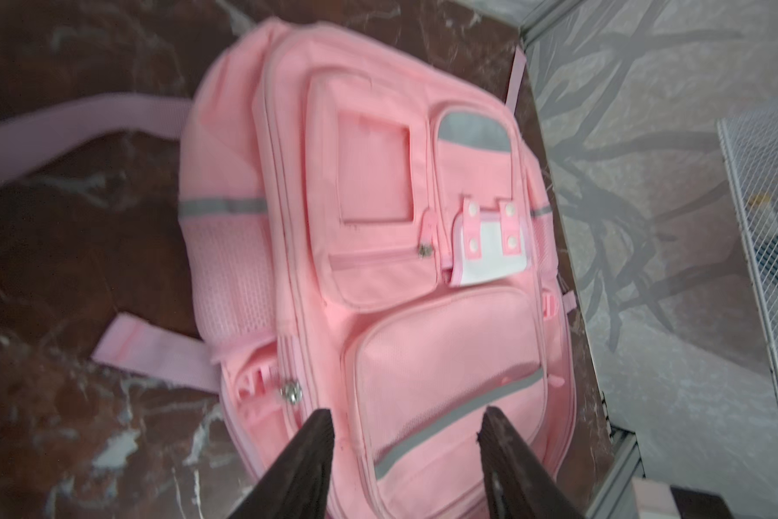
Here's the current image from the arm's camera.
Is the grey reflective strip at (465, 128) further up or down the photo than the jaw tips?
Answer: up
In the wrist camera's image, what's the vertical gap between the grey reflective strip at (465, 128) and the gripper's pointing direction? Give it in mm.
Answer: up: 65
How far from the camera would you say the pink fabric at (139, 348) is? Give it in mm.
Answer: 178
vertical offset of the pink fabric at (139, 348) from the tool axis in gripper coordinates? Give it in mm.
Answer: down: 39
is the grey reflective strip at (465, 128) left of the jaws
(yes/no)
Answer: no
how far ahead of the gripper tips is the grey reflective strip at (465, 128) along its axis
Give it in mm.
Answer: 247
